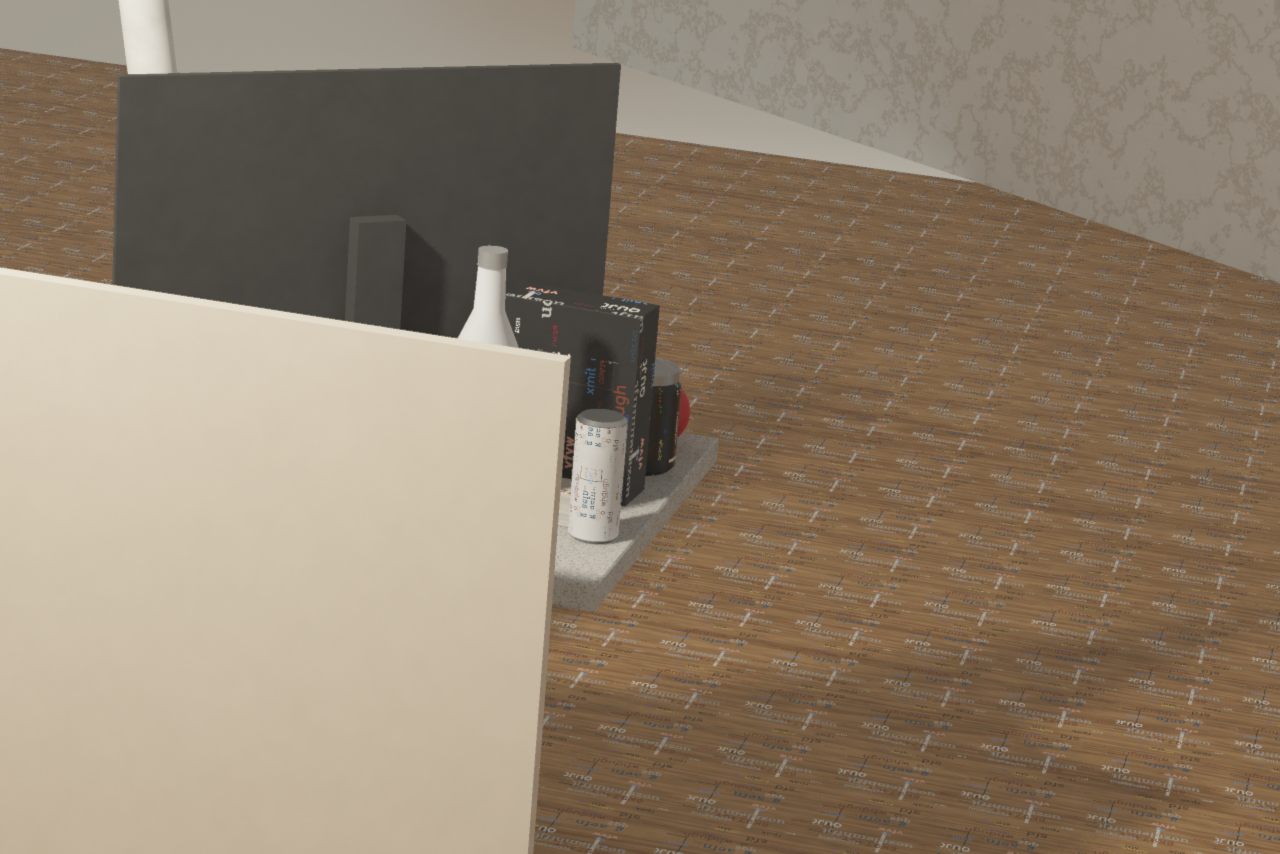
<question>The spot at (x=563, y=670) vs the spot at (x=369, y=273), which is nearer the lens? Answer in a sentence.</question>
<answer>The spot at (x=369, y=273) is the nearer one.</answer>
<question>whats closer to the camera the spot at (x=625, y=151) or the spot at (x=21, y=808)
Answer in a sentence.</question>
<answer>The spot at (x=21, y=808) is the nearer one.</answer>
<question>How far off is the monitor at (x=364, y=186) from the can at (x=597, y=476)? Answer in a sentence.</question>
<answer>They're about 0.42 m apart.</answer>
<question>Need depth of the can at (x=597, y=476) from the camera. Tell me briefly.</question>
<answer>3.11 m from the camera.</answer>
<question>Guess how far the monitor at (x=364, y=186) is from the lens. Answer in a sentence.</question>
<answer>The depth is 3.22 m.</answer>
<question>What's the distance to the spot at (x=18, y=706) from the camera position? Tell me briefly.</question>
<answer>Roughly 2.98 m from the viewpoint.</answer>
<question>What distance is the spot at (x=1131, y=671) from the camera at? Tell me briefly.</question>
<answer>4.63 m, roughly.</answer>
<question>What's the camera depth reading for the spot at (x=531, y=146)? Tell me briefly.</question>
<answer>Approximately 3.30 m.</answer>
